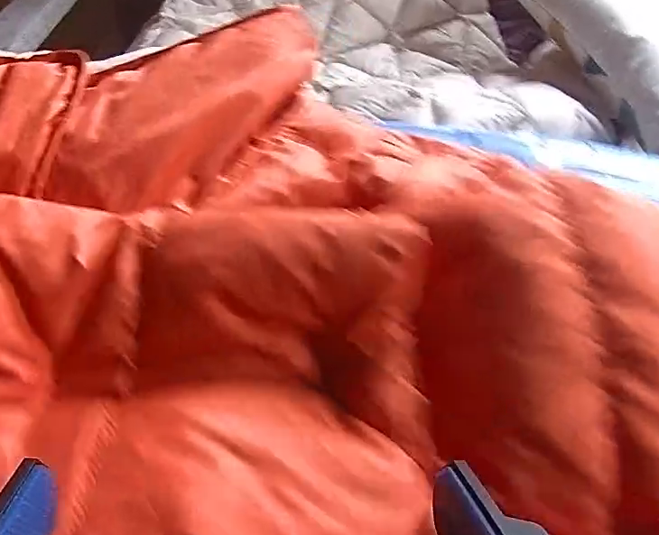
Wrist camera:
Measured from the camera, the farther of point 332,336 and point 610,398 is point 332,336.
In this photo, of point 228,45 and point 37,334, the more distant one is point 228,45.
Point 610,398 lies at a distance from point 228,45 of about 19.3cm.
